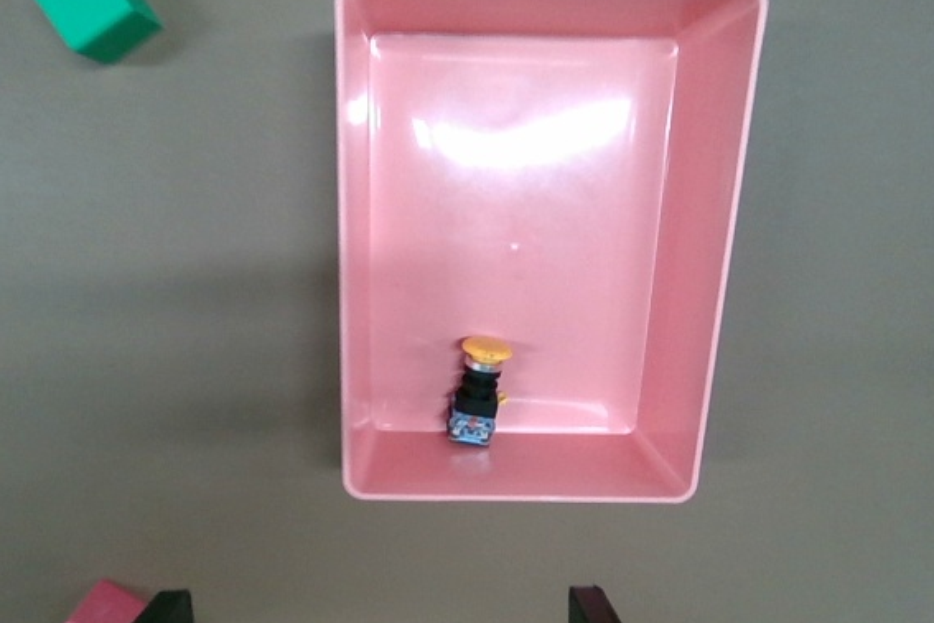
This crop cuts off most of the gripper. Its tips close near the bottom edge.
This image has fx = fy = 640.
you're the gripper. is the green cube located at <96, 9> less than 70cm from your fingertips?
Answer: Yes
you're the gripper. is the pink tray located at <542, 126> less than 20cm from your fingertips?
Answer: No
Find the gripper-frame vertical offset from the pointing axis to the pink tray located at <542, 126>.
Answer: 19.8cm up
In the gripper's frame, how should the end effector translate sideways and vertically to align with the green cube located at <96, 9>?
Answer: 19.1cm left and 25.5cm up
